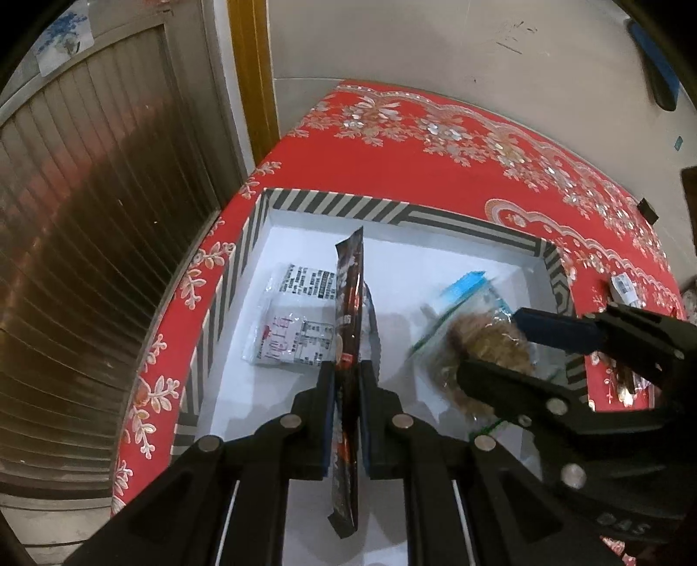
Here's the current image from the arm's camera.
depth of the dark red snack packet at 349,305
Tell me briefly.
Looks like 12.0 cm.
Is the red floral tablecloth at 436,166 nearer than 60 cm to the camera or not? Answer yes or no.
Yes.
From the camera, how far is the white labelled packet at 296,322? Tell me briefly.
Estimated at 13.8 cm.
